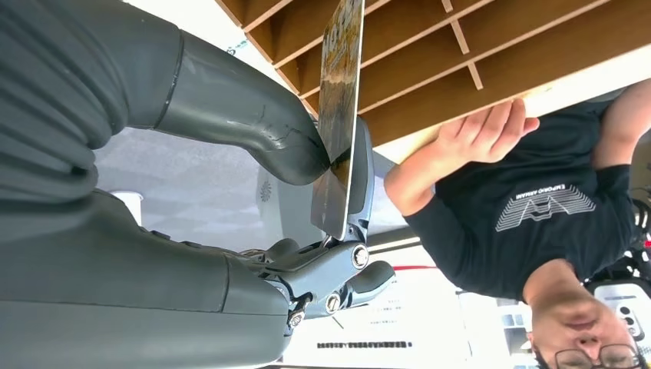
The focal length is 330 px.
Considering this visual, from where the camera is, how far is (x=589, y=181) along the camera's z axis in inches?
28.72

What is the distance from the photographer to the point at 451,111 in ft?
0.685

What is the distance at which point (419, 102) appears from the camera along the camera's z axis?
220 millimetres

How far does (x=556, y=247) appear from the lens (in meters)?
0.727

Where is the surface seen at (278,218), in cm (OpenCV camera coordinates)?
(-18.8, 12.1, 134.4)

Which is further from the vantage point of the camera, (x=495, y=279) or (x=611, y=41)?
(x=495, y=279)

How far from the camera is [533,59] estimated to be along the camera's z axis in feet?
0.611

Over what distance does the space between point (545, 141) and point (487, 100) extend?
67.1 cm

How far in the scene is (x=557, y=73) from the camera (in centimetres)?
18.0

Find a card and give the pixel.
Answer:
(338, 114)

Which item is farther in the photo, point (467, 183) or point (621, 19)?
point (467, 183)

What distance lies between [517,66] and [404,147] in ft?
1.204

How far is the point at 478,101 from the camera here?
7.90 inches

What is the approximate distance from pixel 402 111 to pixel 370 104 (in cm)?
2.5

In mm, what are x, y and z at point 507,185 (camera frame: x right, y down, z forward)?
(420, -7, 755)

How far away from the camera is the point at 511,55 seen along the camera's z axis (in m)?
0.193

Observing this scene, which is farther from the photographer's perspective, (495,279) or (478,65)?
(495,279)

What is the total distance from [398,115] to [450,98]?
0.035 meters
